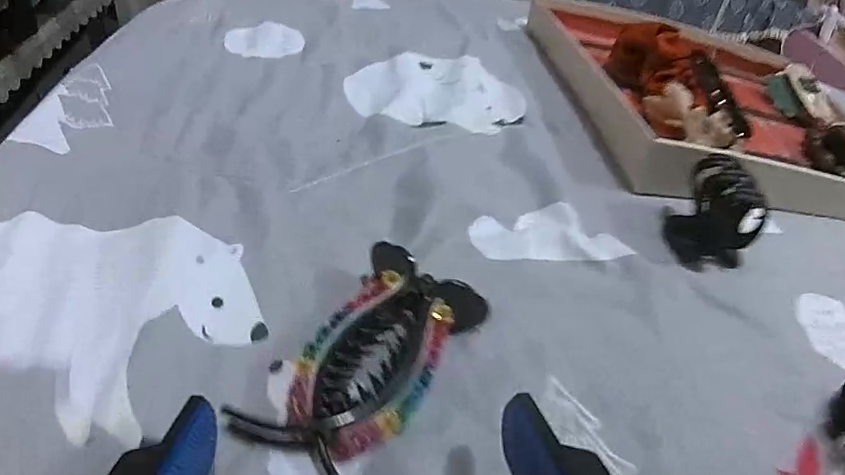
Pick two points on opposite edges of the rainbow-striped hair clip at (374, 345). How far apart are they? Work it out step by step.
True size ≈ 6.8 cm
Edges: (305, 451), (422, 273)
Apparent size = √((422 - 305)² + (451 - 273)²) = 213 px
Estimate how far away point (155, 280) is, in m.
0.19
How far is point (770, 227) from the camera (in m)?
0.22
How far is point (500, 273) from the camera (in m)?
0.19
